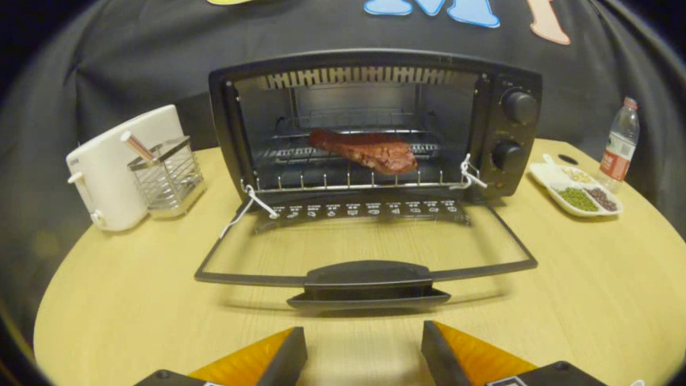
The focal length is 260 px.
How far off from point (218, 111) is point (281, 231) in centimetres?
17.1

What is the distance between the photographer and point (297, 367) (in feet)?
0.366

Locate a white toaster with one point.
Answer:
(114,167)

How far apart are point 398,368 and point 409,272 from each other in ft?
0.273

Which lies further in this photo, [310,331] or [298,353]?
[310,331]

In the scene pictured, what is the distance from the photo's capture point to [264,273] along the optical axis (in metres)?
0.232

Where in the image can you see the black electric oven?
[375,124]

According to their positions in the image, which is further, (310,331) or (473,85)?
(473,85)

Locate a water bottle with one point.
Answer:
[618, 143]

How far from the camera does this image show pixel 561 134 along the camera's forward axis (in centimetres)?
56.2

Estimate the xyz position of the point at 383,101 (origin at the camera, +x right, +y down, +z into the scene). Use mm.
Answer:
(82, -220, 499)

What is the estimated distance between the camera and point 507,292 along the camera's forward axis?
0.183m

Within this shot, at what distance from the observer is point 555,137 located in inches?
22.44

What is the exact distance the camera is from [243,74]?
0.707ft

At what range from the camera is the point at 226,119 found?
0.806 feet

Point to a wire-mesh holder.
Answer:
[166,175]

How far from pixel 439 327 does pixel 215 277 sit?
172 millimetres

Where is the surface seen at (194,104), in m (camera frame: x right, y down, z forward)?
(-0.388, -0.272, 0.546)

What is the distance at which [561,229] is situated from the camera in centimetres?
24.4

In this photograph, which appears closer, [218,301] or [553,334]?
[553,334]

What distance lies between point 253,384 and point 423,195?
28.5 cm
